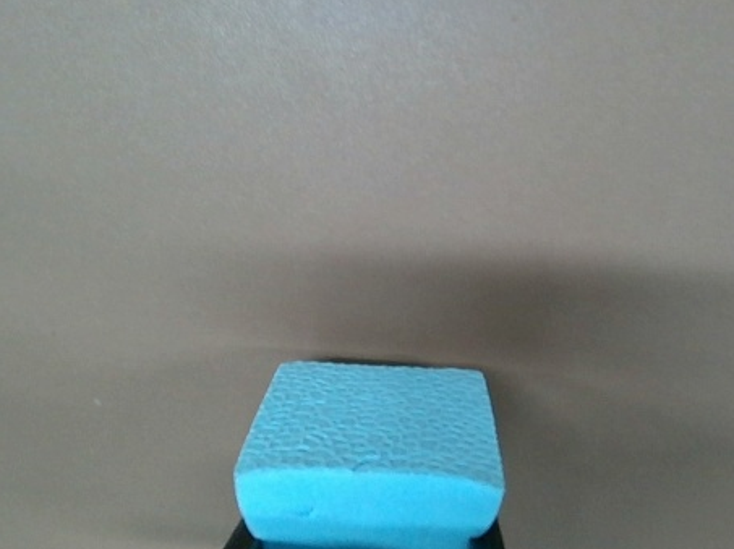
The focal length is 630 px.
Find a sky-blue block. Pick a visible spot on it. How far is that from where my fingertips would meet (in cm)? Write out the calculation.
Where the fingertips would meet: pixel (375, 532), depth ≈ 16.4 cm
Sky-blue block: pixel (371, 470), depth ≈ 13.3 cm
Ahead = object depth - fingertip depth = 13.3 - 16.4 = -3.1 cm
Right of the fingertips ≈ 0.1 cm
Down from the fingertips ≈ -2.4 cm
Straight-line distance = √(ahead² + right² + down²) = √((-3.1)² + 0.1² + (-2.4)²) = 3.9 cm
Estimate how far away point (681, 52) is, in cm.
18.6
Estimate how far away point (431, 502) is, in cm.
13.3
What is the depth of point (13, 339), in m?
0.216
